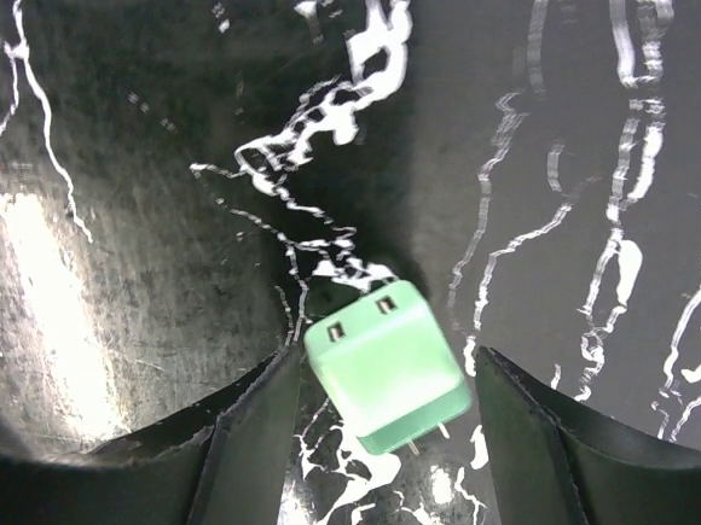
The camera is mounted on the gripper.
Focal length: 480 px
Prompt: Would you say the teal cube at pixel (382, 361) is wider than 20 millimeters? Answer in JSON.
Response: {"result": true}

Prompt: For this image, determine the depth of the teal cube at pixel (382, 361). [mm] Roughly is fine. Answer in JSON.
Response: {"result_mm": 144}

